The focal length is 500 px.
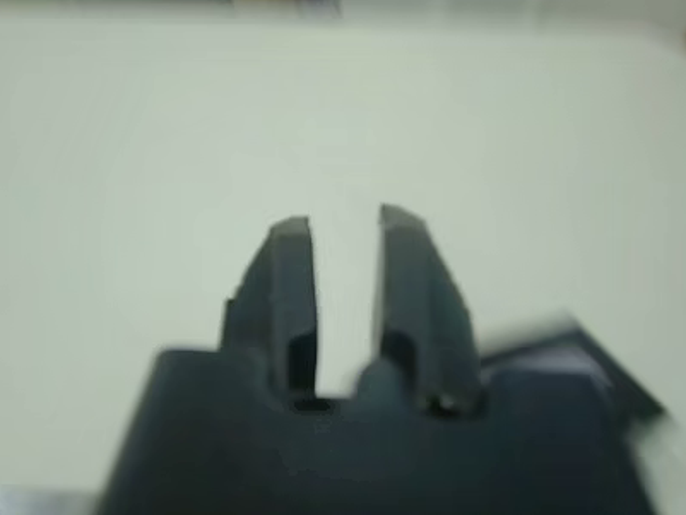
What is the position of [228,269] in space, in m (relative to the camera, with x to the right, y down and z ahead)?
(-0.058, 0.006, 0.257)

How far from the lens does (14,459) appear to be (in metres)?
0.169

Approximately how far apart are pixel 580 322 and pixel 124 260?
0.236m

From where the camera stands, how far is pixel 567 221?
340 mm

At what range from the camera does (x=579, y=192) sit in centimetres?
37.2

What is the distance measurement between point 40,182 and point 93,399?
158 millimetres

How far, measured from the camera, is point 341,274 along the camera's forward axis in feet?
0.870

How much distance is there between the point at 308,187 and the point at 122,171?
0.114 metres

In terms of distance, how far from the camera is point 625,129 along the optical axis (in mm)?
484

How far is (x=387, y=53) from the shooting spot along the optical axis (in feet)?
1.808

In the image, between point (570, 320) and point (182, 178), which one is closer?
point (570, 320)

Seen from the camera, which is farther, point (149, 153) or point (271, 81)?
point (271, 81)

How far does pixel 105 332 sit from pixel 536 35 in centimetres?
70.8

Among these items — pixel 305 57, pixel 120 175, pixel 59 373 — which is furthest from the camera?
pixel 305 57

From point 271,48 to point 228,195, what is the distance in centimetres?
26.5

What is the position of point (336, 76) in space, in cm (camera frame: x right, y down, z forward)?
(-0.7, -17.1, 47.9)

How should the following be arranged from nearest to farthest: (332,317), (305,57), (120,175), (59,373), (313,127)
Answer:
(59,373), (332,317), (120,175), (313,127), (305,57)

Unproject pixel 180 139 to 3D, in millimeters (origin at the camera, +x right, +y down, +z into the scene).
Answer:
(-111, -81, 347)

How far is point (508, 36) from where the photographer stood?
26.84 inches

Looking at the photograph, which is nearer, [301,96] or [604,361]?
[604,361]

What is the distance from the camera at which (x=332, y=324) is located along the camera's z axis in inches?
9.35

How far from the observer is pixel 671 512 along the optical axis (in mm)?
188

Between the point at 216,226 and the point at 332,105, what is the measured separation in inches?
7.57
